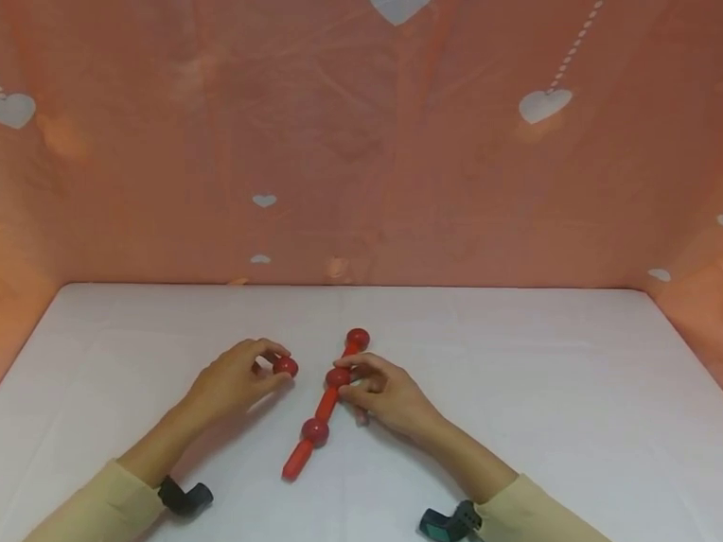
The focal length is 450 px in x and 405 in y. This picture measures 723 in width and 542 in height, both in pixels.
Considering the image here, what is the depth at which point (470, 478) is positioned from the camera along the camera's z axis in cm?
50.0

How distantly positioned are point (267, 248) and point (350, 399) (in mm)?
269

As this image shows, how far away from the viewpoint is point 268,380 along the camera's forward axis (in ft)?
1.75

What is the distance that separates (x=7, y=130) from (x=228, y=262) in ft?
1.15

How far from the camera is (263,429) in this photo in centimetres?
57.3

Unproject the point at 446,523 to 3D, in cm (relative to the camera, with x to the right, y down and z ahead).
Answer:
(8.5, 28.9, 48.4)

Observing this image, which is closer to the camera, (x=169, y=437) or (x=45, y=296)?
(x=169, y=437)

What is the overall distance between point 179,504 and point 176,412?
106mm

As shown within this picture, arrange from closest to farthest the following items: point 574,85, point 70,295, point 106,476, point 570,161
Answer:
1. point 106,476
2. point 574,85
3. point 570,161
4. point 70,295

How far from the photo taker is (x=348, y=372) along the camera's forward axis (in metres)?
0.63

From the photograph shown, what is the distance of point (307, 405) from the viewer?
0.61m

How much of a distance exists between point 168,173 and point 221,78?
0.16m

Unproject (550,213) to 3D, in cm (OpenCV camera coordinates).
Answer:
(26.4, -9.1, 69.6)

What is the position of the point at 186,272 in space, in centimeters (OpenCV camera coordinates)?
(-28.9, 0.2, 70.8)

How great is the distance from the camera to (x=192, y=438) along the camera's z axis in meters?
0.45

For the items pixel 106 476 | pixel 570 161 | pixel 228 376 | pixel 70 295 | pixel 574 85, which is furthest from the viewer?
pixel 70 295

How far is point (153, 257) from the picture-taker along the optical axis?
0.67m

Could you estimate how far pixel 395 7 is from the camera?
410 millimetres

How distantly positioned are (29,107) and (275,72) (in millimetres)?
287

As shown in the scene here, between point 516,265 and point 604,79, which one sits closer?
point 604,79

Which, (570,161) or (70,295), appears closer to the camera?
(570,161)

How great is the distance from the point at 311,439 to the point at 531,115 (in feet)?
1.65

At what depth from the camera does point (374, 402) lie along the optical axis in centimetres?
55.9
